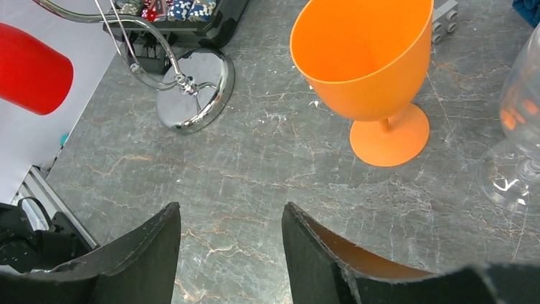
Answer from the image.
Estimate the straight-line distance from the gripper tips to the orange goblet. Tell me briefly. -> Looks like 175 mm.
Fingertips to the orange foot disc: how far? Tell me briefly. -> My estimate: 228 mm.
